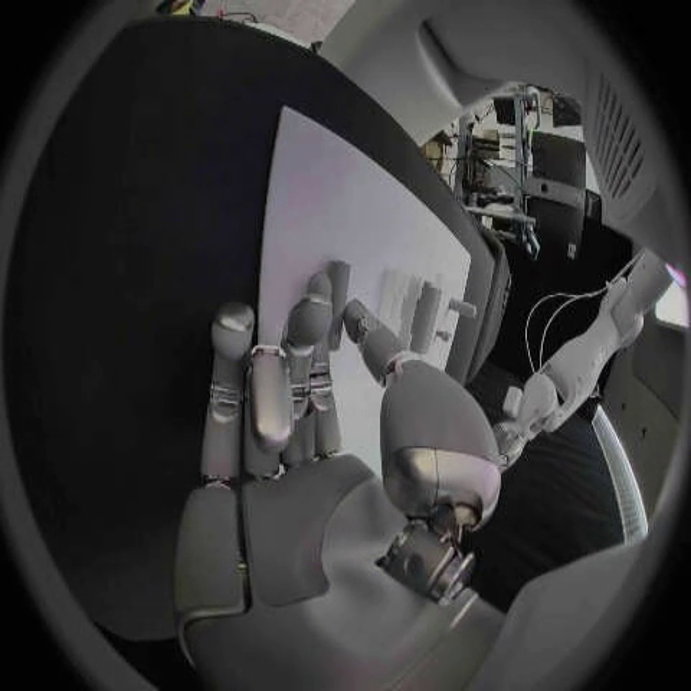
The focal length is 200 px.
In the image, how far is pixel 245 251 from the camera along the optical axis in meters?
0.094

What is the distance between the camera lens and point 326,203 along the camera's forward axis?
112mm

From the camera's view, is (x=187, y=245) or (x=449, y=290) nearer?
(x=187, y=245)

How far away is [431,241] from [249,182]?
197 mm

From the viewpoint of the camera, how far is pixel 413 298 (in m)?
0.208

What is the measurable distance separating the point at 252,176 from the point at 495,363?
11.823 ft

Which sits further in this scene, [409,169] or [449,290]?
[449,290]

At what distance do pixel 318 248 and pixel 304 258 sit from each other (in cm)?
1.2

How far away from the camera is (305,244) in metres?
0.112

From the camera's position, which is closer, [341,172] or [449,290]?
[341,172]

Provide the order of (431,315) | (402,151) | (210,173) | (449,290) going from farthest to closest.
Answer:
(449,290) > (431,315) > (402,151) > (210,173)

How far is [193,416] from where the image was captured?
9.8 cm

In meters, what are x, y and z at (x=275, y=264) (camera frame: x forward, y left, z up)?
(0.104, 0.037, 0.037)

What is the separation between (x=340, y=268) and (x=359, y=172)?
0.062 metres

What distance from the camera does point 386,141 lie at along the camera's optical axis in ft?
0.407

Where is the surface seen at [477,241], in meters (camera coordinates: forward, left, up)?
(0.332, -0.294, 0.178)

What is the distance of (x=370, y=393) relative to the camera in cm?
20.3

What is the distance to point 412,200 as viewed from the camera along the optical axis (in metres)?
0.162

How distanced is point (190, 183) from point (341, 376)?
6.02 inches

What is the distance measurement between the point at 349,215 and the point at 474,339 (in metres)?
0.633

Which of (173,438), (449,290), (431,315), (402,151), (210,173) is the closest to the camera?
(210,173)

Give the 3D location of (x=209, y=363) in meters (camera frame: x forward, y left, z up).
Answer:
(0.098, 0.077, -0.009)

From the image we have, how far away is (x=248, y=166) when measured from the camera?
0.260ft
